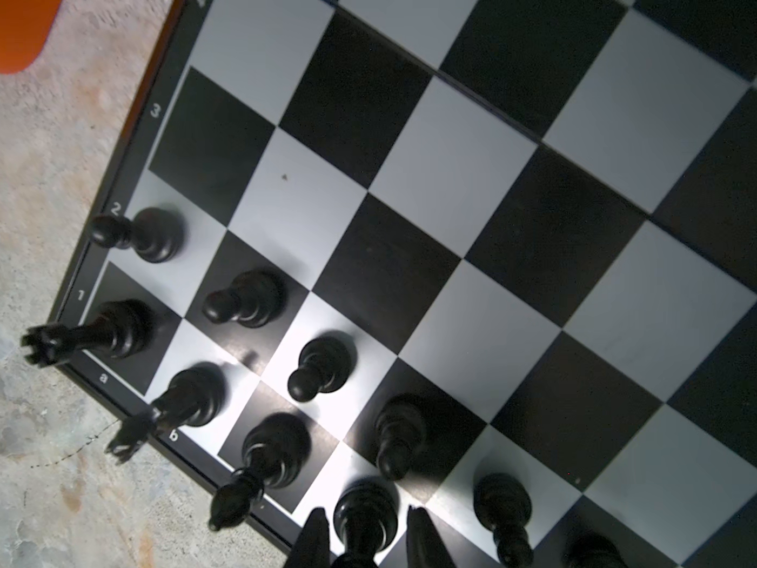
lateral correction for the board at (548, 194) ... right
the board depth along approach from the fingertips ... 0.04 m
